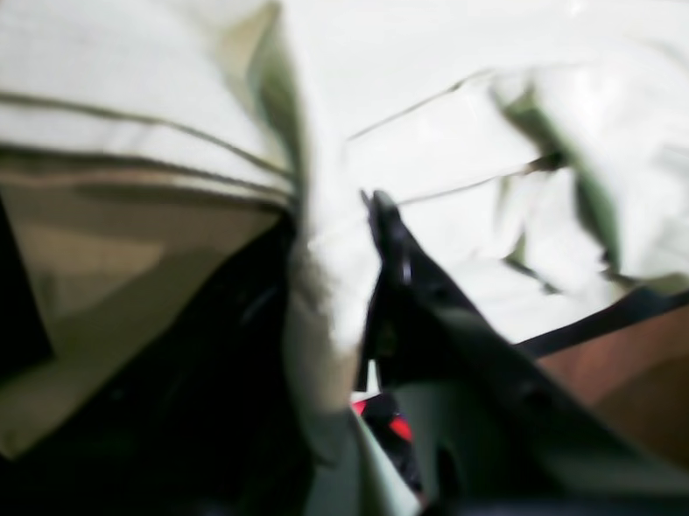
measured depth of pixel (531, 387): 6 cm
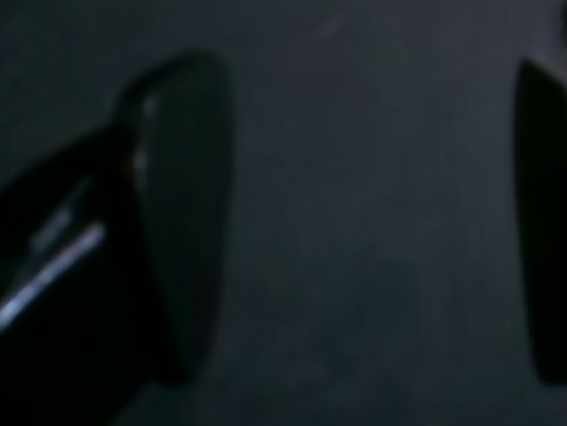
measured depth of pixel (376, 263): 20 cm
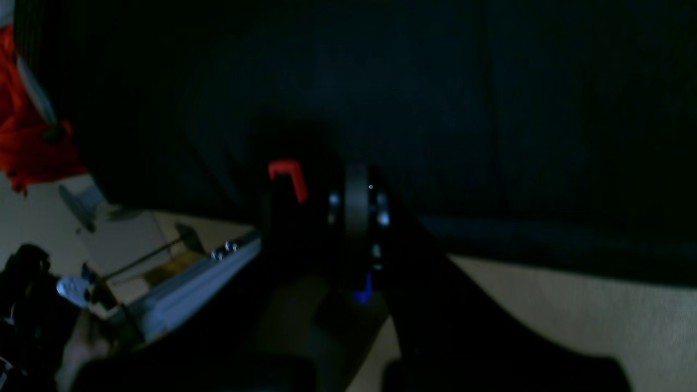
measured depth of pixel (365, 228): 9 cm
